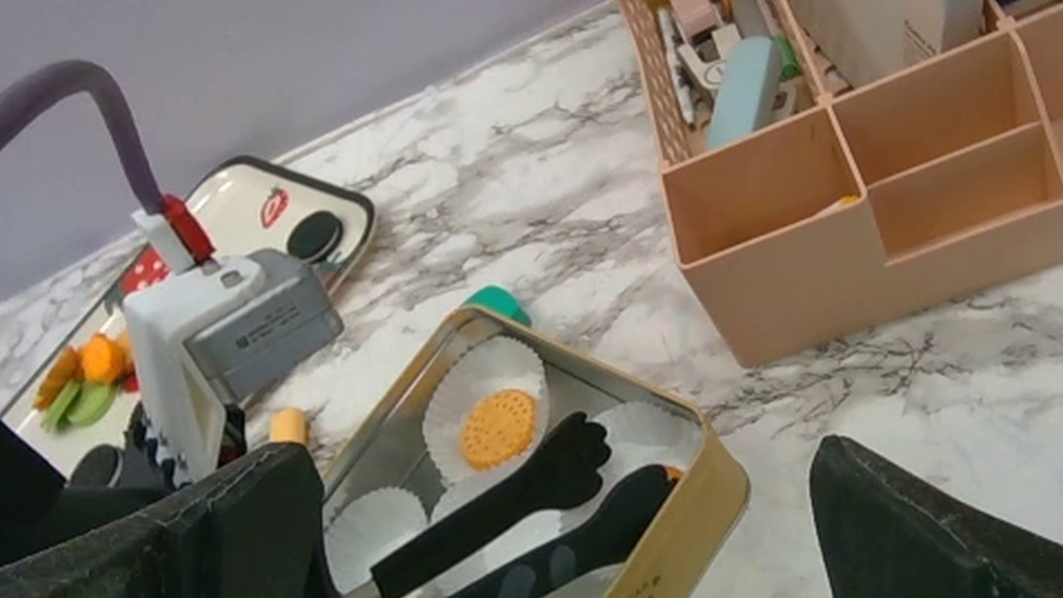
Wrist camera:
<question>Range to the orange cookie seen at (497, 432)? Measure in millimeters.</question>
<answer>466 millimeters</answer>
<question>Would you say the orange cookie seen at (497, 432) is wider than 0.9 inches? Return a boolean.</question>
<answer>true</answer>
